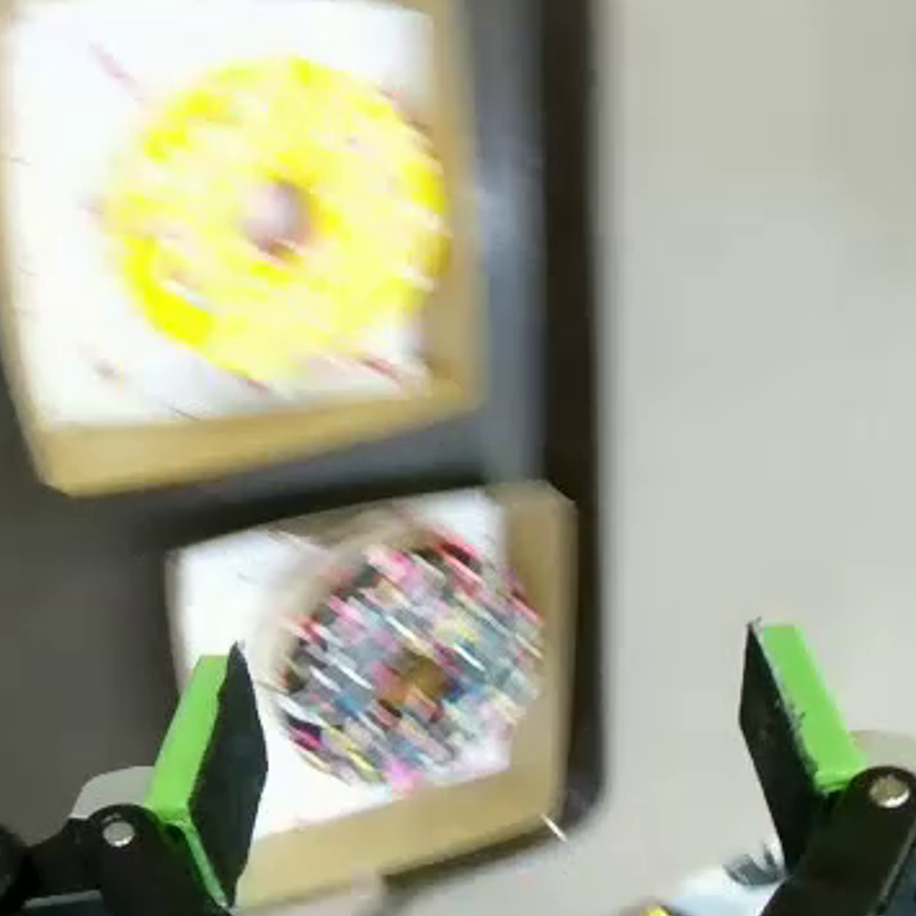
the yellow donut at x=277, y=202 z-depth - 25.1 centimetres.
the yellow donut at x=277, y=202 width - 9.3 centimetres.
